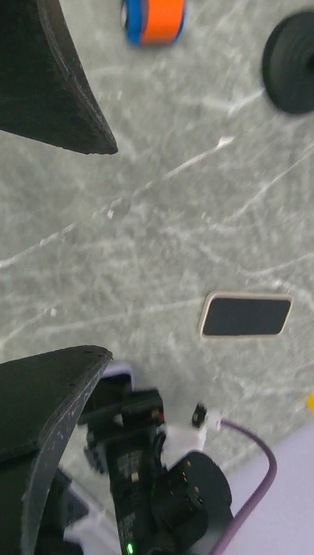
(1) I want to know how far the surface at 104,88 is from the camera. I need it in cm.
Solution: 33.2 cm
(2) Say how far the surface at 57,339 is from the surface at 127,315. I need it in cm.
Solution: 9.6 cm
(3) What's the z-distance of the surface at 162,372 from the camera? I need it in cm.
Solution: 51.4 cm
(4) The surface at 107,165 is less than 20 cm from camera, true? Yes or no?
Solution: No
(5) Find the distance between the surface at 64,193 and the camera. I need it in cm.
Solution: 36.1 cm
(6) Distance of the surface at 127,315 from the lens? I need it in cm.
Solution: 45.3 cm
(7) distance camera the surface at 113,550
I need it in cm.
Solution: 65.5 cm
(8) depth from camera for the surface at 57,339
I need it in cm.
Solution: 43.3 cm
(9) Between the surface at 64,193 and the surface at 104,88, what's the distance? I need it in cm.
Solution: 11.7 cm
